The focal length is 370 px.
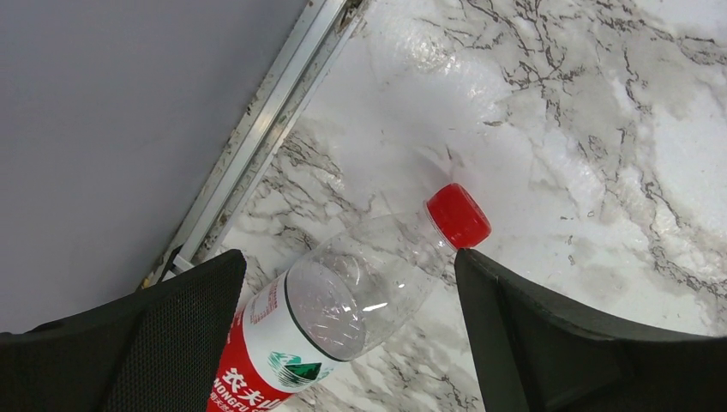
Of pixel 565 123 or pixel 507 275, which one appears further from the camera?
pixel 565 123

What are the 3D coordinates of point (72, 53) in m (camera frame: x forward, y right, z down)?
(0.123, -0.099, -0.053)

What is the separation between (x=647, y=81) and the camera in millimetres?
180

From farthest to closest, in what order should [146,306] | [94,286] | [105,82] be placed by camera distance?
[94,286] > [105,82] > [146,306]

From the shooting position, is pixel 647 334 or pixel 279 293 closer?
pixel 647 334

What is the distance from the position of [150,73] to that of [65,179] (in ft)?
0.192

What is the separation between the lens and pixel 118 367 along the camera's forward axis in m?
0.074

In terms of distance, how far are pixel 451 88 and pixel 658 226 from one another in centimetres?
13.4

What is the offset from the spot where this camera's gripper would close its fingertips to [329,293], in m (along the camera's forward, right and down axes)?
(0.049, -0.013, 0.025)

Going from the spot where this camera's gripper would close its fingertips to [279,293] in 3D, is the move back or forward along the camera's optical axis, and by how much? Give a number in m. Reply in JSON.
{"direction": "forward", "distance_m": 0.039}

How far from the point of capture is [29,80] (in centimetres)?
11.7

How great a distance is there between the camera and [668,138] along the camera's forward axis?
7.30 inches

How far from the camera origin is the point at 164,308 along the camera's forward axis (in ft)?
0.296

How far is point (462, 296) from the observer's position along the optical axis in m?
0.143

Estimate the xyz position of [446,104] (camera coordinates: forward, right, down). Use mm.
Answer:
(201, 43, -58)

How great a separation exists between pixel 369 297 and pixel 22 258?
0.180 m

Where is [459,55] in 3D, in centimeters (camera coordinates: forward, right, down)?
(19.3, 4.8, -8.1)

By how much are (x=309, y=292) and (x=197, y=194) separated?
0.522 ft

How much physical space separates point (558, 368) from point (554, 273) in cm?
16.0

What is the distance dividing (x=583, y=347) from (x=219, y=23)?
194mm

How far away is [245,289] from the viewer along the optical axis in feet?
0.853

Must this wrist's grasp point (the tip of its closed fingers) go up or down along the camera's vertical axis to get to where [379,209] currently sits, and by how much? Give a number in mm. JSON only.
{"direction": "up", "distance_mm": 20}

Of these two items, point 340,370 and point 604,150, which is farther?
point 340,370

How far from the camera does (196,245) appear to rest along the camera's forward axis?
283mm

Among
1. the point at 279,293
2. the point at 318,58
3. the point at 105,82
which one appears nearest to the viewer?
the point at 105,82

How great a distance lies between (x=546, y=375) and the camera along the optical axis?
0.078m

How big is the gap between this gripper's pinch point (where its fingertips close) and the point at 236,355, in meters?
0.099
